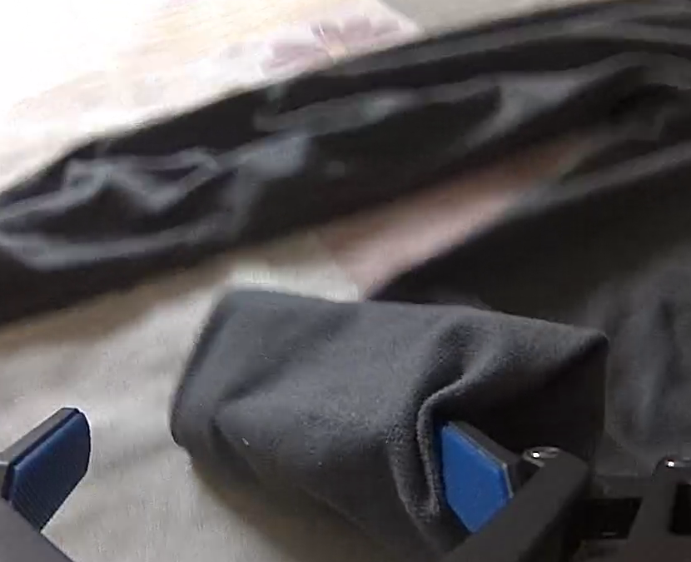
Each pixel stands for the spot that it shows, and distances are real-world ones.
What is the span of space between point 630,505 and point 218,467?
0.152 metres

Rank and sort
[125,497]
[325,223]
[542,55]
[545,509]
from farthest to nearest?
[542,55] > [325,223] > [125,497] > [545,509]

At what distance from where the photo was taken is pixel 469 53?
1.212ft

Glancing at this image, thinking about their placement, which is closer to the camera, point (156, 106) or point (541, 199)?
point (541, 199)

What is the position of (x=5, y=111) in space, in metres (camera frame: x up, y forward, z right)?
(0.135, 0.423, -0.265)

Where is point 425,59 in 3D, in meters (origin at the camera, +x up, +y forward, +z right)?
(0.138, 0.371, 0.053)

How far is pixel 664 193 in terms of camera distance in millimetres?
283

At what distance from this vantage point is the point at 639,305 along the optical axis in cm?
24.7

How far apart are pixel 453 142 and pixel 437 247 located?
0.228ft

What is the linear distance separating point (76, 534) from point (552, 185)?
0.263 metres

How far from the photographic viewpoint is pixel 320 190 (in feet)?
0.988

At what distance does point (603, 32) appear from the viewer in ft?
1.226

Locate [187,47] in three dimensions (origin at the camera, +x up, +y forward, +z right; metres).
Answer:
(0.189, 0.464, -0.124)

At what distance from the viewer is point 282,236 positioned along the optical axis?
29.7cm

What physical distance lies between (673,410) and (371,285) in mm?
140

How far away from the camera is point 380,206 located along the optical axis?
12.11 inches

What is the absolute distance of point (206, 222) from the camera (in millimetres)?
296

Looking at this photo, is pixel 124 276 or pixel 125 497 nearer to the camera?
pixel 125 497

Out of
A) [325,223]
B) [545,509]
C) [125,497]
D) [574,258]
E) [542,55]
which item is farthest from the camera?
[542,55]

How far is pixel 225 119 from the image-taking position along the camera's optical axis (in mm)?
353

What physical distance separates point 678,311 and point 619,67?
16.4cm
